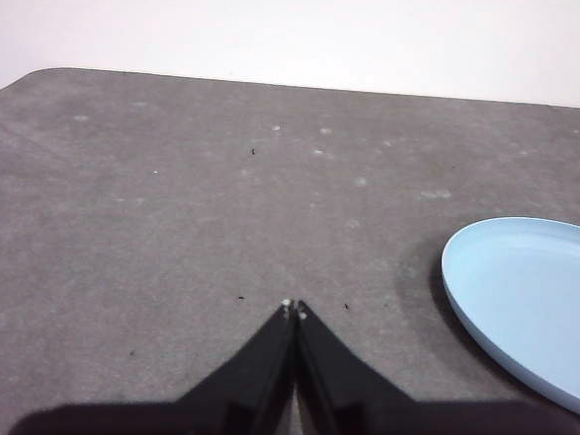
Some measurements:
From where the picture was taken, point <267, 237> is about 37 centimetres away.
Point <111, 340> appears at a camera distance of 27 centimetres.
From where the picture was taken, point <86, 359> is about 25 centimetres away.
